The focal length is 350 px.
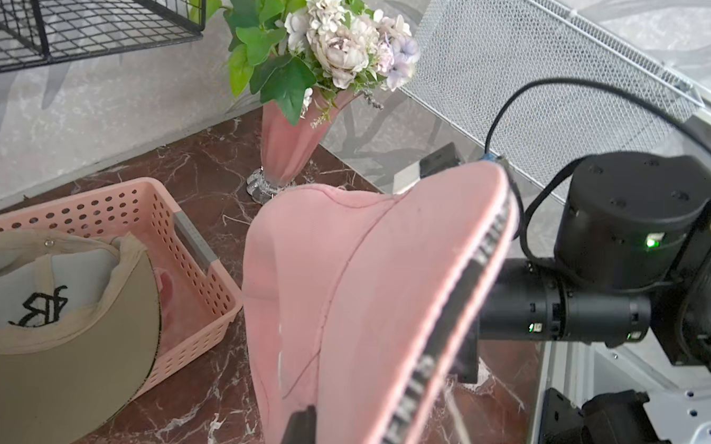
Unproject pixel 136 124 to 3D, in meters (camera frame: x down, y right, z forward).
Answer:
(-0.152, -0.366, 0.562)

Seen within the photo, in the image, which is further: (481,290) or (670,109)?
(670,109)

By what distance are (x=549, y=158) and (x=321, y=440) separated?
67.2 centimetres

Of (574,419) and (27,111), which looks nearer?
(27,111)

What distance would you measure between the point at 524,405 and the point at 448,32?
576 millimetres

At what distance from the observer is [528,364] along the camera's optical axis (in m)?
0.606

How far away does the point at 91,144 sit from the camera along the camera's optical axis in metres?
0.512

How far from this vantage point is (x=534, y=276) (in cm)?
25.5

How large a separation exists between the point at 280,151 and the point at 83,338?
335mm

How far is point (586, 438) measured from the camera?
460 mm

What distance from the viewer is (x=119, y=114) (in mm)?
527

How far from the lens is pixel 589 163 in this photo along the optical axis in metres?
0.221

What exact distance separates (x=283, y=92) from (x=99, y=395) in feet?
0.989

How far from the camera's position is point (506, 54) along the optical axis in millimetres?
608

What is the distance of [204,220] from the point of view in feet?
1.722

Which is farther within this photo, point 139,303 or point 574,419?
point 574,419

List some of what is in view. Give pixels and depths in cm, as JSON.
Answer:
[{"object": "beige cap", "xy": [11, 367], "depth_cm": 24.3}, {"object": "pink basket", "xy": [198, 264], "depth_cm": 41.1}]

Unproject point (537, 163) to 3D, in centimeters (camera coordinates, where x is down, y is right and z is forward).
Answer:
(-9.4, 31.1, 65.0)
